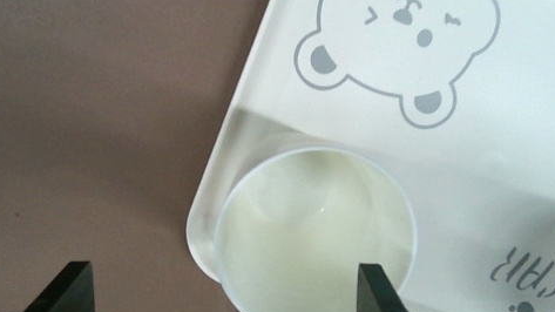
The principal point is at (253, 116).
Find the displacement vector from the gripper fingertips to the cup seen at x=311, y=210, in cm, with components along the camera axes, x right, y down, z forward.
(4.2, -1.0, 8.7)
